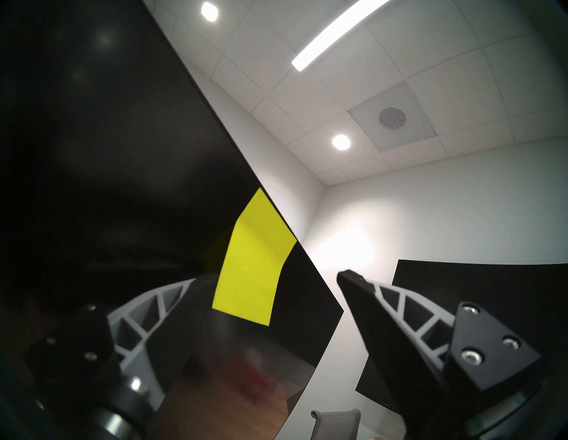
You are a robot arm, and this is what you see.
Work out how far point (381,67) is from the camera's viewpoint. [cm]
147.5 cm
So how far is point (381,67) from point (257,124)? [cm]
160.8 cm
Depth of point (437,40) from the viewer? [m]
1.088 m
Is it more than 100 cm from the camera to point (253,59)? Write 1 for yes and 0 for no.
1
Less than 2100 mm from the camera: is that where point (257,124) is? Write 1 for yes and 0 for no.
0
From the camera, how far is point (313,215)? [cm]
307.1 cm
